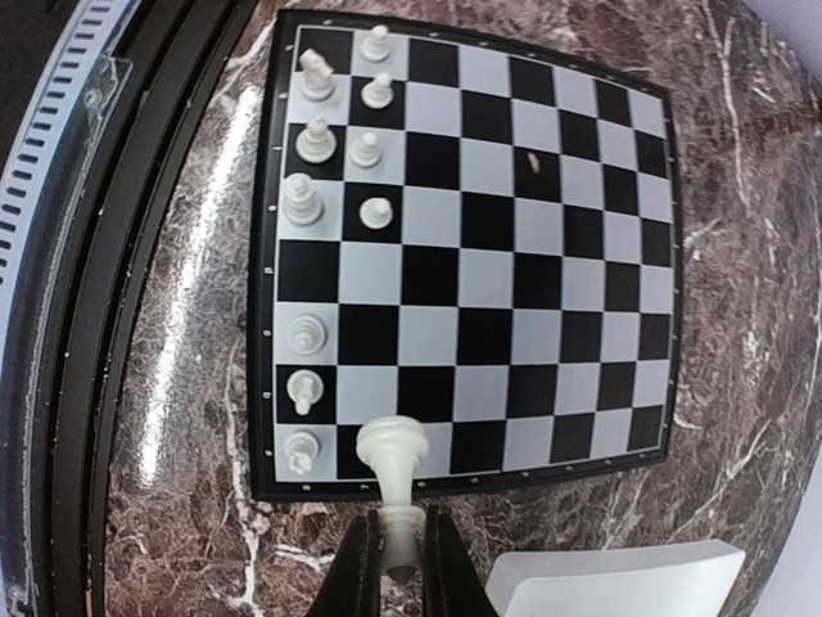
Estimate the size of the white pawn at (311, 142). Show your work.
Real size ≈ 2.0 cm
Opposite edges: (296, 150), (332, 132)
Size in the image = √((332 - 296)² + (150 - 132)²) = 40 px
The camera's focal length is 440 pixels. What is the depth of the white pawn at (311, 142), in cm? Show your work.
Depth = focal length × real size / size in the image = 440 × 2.0 / 40 = 22.0 cm
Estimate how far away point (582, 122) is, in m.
0.25
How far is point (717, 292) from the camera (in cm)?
29.5
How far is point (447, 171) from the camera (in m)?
0.23
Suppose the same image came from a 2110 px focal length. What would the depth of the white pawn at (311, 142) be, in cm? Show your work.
Depth = focal length × real size / size in the image = 2110 × 2.0 / 40 = 105.5 cm
